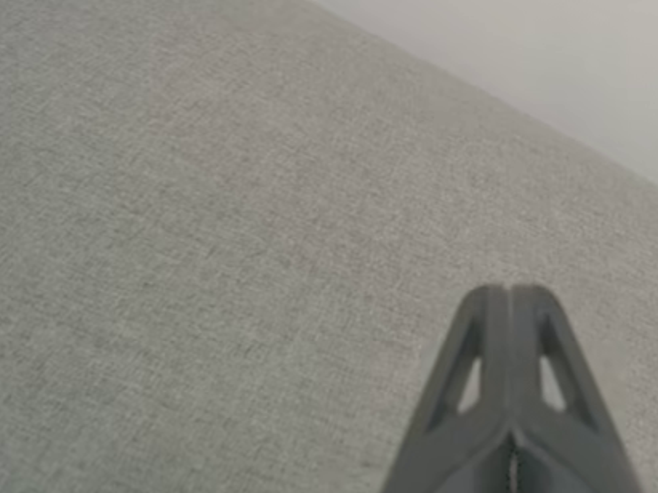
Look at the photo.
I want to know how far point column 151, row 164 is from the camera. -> 30.2cm
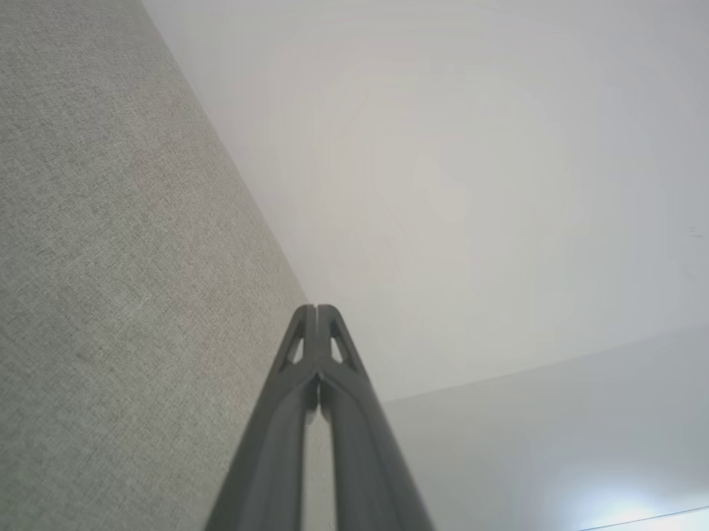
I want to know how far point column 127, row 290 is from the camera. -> 19.2cm
